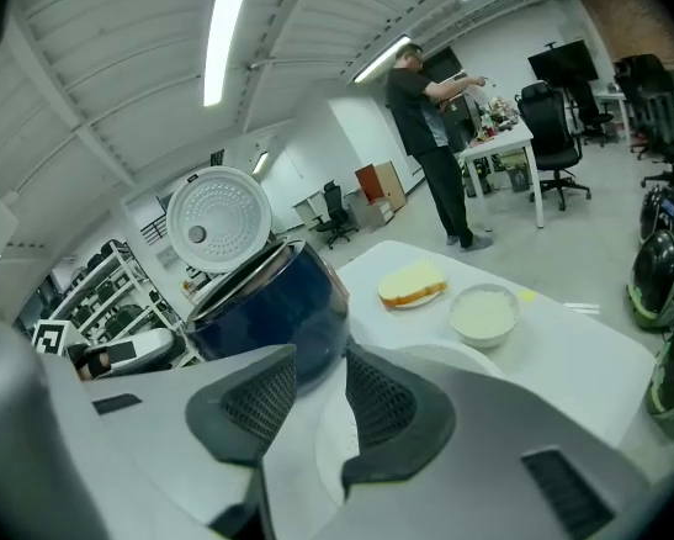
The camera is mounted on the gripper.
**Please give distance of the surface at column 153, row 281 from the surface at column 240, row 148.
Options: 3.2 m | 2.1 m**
3.2 m

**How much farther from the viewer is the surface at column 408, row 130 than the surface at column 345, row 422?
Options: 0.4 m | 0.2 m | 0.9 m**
0.9 m

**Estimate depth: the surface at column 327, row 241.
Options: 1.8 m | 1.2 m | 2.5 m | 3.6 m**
3.6 m

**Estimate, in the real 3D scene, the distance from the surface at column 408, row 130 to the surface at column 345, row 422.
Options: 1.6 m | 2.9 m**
1.6 m

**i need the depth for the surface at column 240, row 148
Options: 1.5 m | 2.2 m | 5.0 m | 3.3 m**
3.3 m

